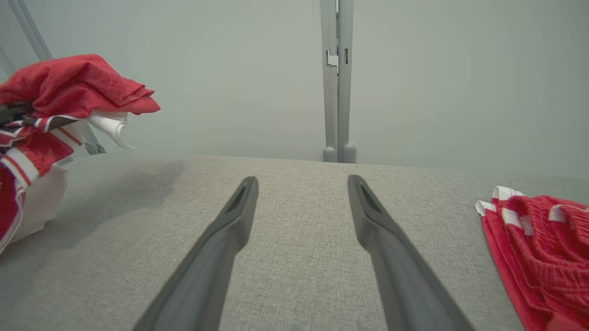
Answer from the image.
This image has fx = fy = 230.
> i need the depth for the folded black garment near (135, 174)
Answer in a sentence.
This photo doesn't show any folded black garment.
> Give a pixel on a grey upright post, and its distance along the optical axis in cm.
(343, 82), 58.2cm
